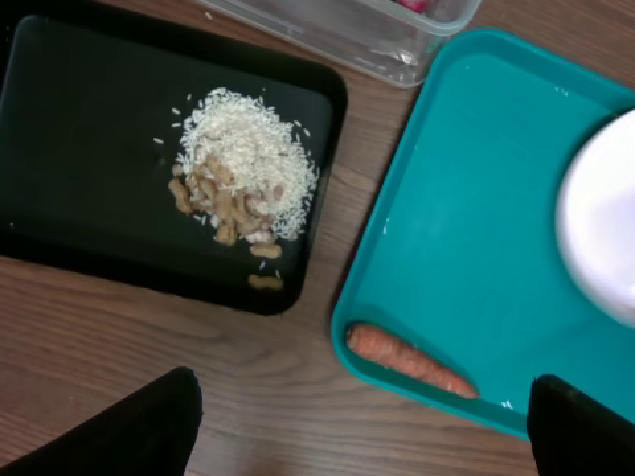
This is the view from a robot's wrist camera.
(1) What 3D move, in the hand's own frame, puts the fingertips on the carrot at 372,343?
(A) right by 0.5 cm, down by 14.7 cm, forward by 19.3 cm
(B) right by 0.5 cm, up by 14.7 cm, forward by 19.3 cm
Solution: A
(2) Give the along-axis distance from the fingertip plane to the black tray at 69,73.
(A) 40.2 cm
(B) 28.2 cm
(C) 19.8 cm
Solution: B
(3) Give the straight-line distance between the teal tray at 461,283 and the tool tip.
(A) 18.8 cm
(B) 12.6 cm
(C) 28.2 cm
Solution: C
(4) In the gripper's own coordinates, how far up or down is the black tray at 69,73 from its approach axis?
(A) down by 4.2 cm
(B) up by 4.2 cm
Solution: B
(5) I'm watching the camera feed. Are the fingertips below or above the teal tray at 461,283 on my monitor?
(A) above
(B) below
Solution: B
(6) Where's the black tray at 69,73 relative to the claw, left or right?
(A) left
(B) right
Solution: A
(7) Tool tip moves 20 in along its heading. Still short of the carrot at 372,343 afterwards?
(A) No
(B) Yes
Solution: A
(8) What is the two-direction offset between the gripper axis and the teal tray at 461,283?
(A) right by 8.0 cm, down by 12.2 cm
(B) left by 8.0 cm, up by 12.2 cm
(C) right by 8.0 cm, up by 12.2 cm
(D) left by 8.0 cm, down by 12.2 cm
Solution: A
